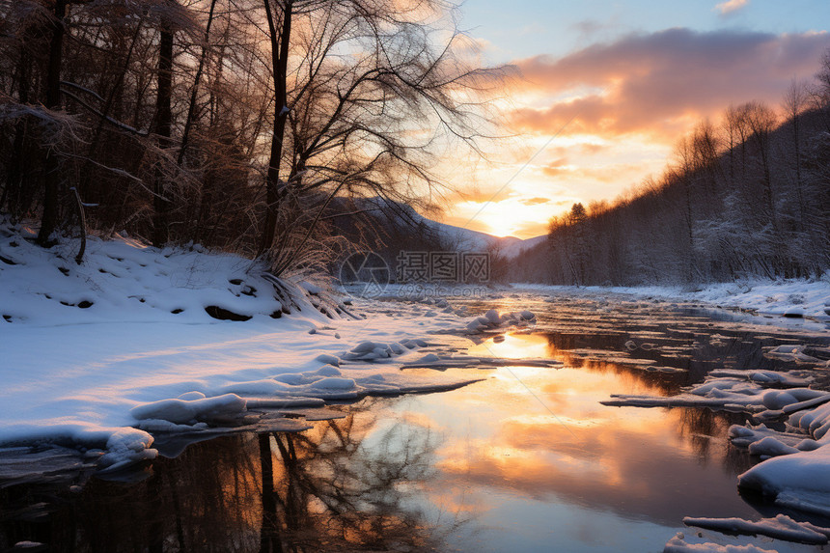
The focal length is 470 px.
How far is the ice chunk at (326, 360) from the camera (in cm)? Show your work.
Edges: (316, 357), (340, 363)
Real size ≈ 31.3 cm
Apparent size = √((340 - 316)² + (363 - 357)²) = 25 px
Depth = focal length · real size / apparent size = 470 · 31.3 / 25 = 588.4 cm
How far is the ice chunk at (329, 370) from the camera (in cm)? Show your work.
Edges: (314, 372), (340, 372)
Real size ≈ 29.7 cm
Apparent size = 340 - 314 = 26 px
Depth = focal length · real size / apparent size = 470 · 29.7 / 26 = 536.9 cm
